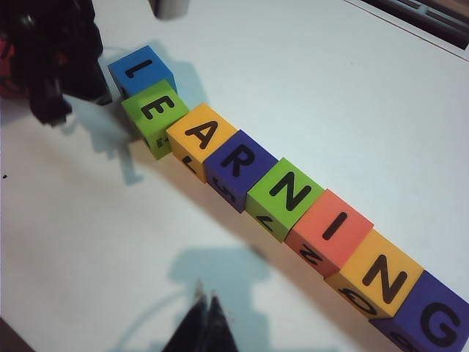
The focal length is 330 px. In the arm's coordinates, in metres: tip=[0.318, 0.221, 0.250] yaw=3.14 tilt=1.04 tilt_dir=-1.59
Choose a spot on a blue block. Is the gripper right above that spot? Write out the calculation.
Blue block: at (239, 163)
Going straight down, the gripper lands at: (222, 336)
Error right in the picture ≈ 0.011 m
Error up in the picture ≈ 0.143 m
Picture right, in the arm's axes = (cos(yaw), sin(yaw)) = (cos(3.14), sin(3.14)) = (-1.000, 0.002)
Picture up, in the arm's axes = (-sin(yaw), cos(yaw)) = (-0.002, -1.000)
Move = error right × picture right + error up × picture up = 0.011 × (-1.000, 0.002) + 0.143 × (-0.002, -1.000) = (-0.011, -0.143) m
New position = tip + move = (0.318, 0.221) + (-0.011, -0.143) = (0.307, 0.078) m
Distance to move = √((-0.011)² + (-0.143)²) = 0.143 m
Lined up (within 0.02 m)? 0.143 ≥ 0.02, so no
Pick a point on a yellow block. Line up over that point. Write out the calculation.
Yellow block: at (378, 276)
Going straight down, the gripper lands at: (222, 336)
Error right in the picture ≈ 0.125 m
Error up in the picture ≈ 0.045 m
Picture right, in the arm's axes = (cos(yaw), sin(yaw)) = (cos(3.14), sin(3.14)) = (-1.000, 0.002)
Picture up, in the arm's axes = (-sin(yaw), cos(yaw)) = (-0.002, -1.000)
Move = error right × picture right + error up × picture up = 0.125 × (-1.000, 0.002) + 0.045 × (-0.002, -1.000) = (-0.125, -0.045) m
New position = tip + move = (0.318, 0.221) + (-0.125, -0.045) = (0.193, 0.176) m
Distance to move = √((-0.125)² + (-0.045)²) = 0.133 m
Already lined up (within 0.02 m)? 0.133 ≥ 0.02, so no
